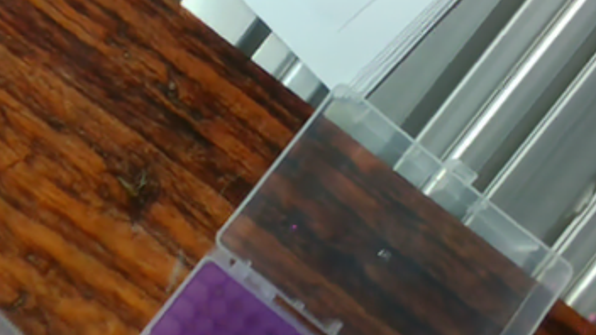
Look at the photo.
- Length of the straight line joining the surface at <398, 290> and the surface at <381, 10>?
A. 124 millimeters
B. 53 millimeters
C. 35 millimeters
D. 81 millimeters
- A
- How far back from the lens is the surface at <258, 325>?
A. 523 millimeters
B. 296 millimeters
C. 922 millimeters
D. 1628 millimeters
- B
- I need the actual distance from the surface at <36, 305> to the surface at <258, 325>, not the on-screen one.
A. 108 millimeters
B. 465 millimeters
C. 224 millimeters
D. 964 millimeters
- A
